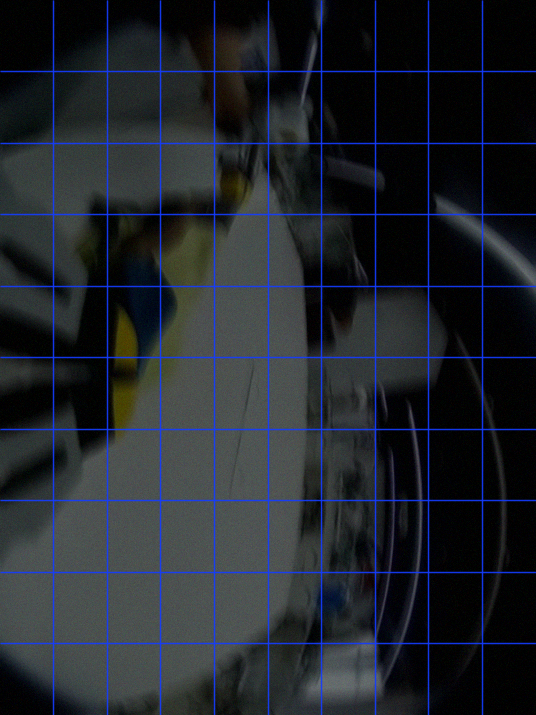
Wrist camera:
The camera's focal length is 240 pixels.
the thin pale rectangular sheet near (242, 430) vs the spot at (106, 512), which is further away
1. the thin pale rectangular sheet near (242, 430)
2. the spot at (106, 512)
1
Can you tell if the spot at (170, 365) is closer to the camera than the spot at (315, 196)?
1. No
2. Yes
2
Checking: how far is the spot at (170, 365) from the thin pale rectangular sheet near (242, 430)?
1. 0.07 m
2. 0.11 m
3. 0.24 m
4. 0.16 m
3
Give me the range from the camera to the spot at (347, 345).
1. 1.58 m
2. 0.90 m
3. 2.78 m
3
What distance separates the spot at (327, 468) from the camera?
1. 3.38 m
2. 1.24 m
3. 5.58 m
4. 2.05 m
4
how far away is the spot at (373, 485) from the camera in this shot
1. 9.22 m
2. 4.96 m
2
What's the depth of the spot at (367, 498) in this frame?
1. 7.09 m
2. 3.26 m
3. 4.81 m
3
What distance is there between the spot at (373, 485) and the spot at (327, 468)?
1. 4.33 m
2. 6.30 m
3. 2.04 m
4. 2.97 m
1
